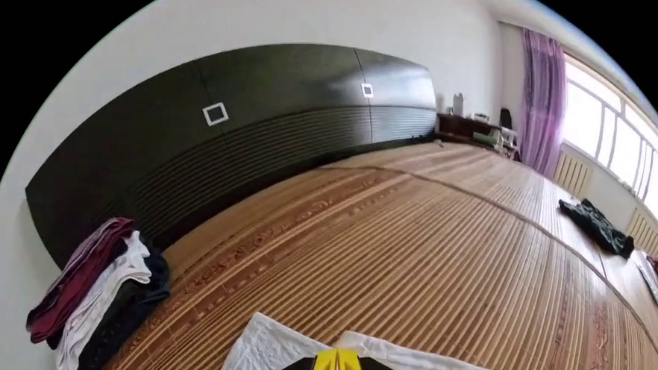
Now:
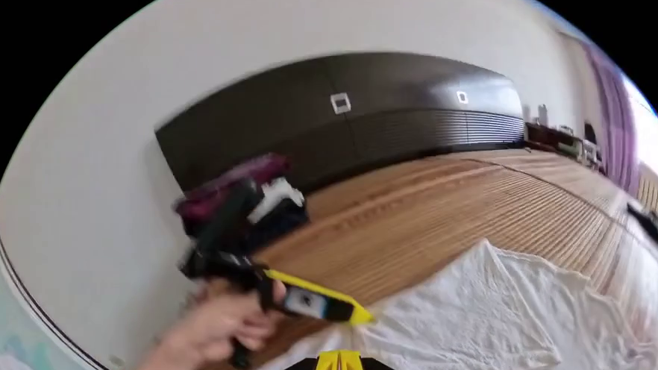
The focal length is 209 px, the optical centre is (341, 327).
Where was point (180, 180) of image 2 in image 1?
[46, 246]
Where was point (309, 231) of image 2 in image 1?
[163, 325]
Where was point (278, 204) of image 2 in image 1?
[121, 294]
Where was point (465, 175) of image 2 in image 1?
[362, 198]
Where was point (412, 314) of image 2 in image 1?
out of view
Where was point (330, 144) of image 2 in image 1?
[203, 167]
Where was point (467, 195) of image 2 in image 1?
[361, 238]
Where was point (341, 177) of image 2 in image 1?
[219, 206]
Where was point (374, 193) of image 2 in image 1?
[242, 244]
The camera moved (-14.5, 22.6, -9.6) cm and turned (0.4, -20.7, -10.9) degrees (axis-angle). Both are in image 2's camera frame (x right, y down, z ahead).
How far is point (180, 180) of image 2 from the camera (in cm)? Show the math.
Same point in image 1: (46, 246)
Lens distortion: too large to triangulate
Depth ≈ 75.6 cm
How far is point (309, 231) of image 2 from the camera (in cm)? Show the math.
Same point in image 1: (163, 325)
Lens distortion: too large to triangulate
Depth ≈ 59.4 cm
